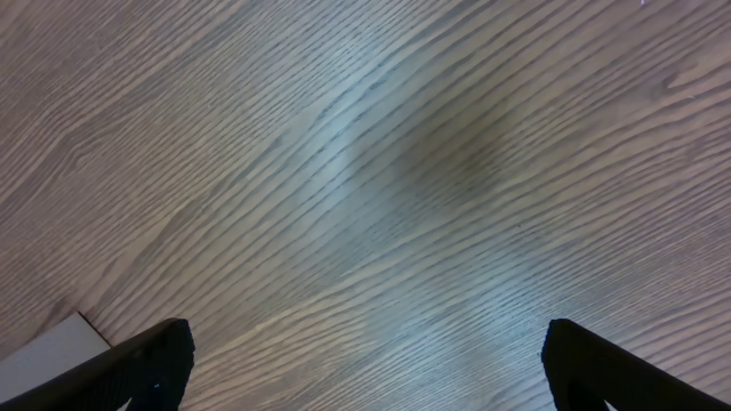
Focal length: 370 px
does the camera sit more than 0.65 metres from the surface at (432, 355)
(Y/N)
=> N
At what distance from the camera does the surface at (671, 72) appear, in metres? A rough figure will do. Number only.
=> 0.24
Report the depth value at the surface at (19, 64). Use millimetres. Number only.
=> 288
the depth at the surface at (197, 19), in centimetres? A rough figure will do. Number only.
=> 27
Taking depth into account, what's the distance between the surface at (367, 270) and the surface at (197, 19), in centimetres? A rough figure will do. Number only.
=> 23
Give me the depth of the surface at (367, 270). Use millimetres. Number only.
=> 303
